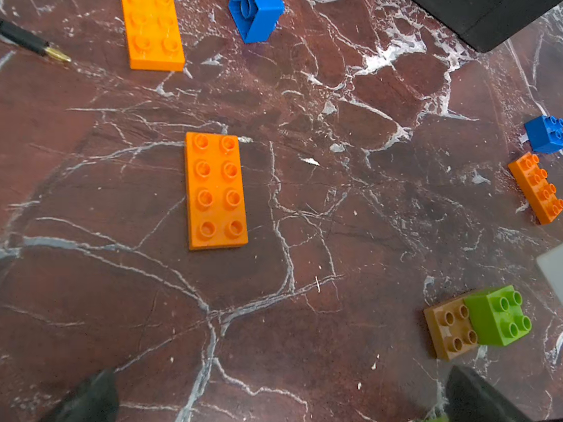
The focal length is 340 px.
Putting the blue square brick at column 256, row 7 into the spot the orange oblong brick at column 530, row 174 currently occupies means moving it which way in the image, left or right? Answer: right
Would the horizontal pixel coordinate of the centre be larger than that of the lime green brick at column 500, row 322? Answer: no
If the gripper were lined up over the blue square brick at column 256, row 7 but meant to reach the orange oblong brick at column 530, row 174, which way should it shift in the image, left or right? Answer: right
Sorting the lime green brick at column 500, row 322 and the orange oblong brick at column 530, row 174 by pixel row counted from the top, smallest first, which ends up first in the list: the orange oblong brick at column 530, row 174 or the lime green brick at column 500, row 322? Answer: the orange oblong brick
